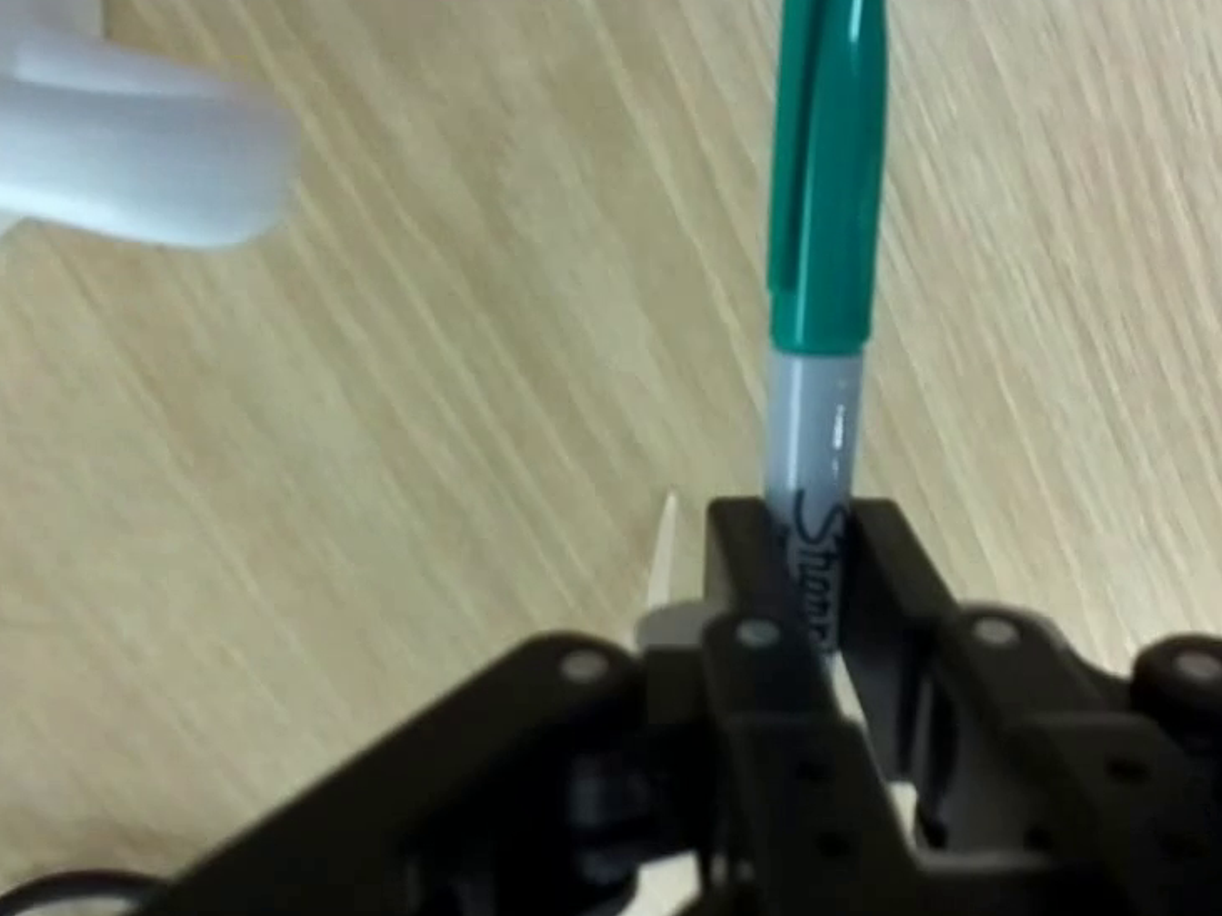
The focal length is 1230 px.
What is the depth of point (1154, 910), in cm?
8.2
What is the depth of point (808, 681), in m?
0.120
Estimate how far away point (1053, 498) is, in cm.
26.6
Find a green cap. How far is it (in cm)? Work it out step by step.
Position in the image: (831, 64)
Opposite edges: (776, 130), (884, 136)
Apparent size = sqrt((884 - 776)^2 + (136 - 130)^2) = 108 px
Real size ≈ 1.3 cm
Depth = focal length * real size / apparent size = 1230 * 1.3 / 108 = 14.8 cm
